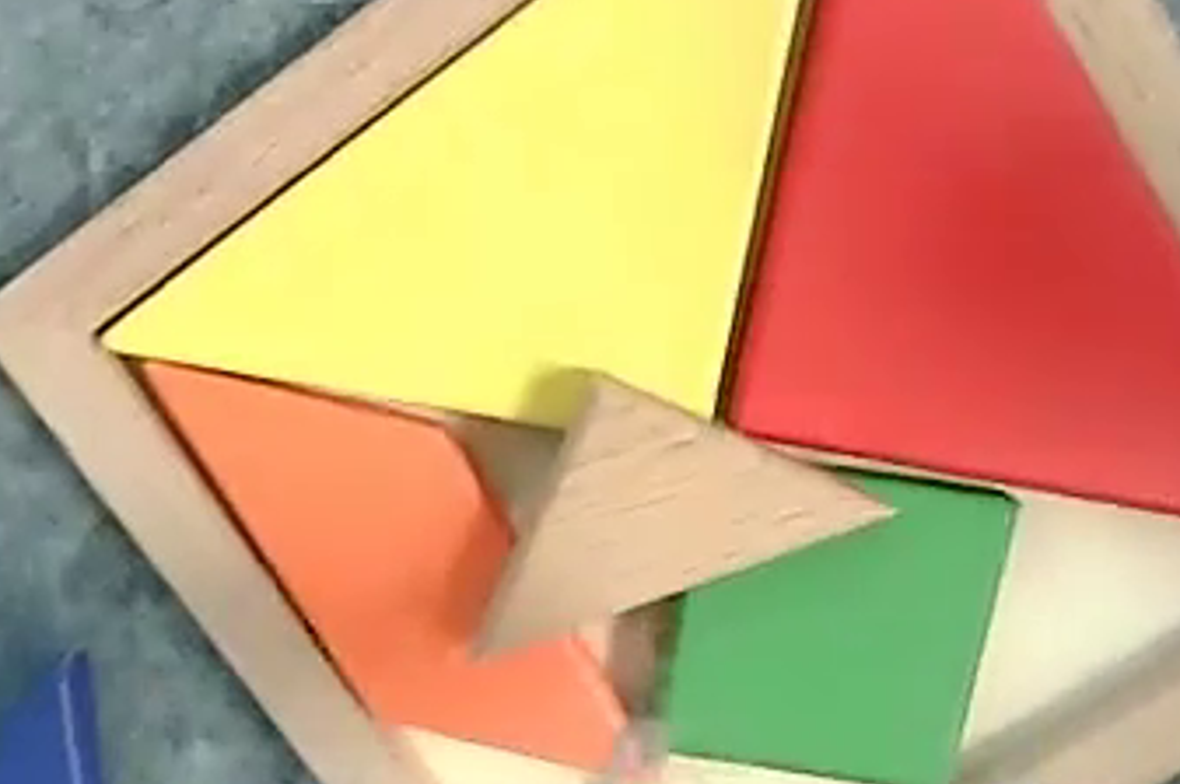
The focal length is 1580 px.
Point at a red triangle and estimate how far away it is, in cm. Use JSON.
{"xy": [992, 239], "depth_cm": 16.4}
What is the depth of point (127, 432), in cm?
17.9
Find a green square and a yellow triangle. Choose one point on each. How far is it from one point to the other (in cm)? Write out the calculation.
Green square: pixel (849, 631), depth ≈ 17.6 cm
Yellow triangle: pixel (537, 180), depth ≈ 16.6 cm
Difference in the image plane ≈ 5.9 cm
Depth difference = 17.6 - 16.6 = 1.0 cm
Distance = √(difference in the image plane² + depth difference²) = √(5.9² + 1.0²) = 6.0 cm
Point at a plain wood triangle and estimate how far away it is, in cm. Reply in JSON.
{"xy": [656, 495], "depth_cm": 16.6}
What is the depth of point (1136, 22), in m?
0.157
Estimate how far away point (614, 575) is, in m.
0.170
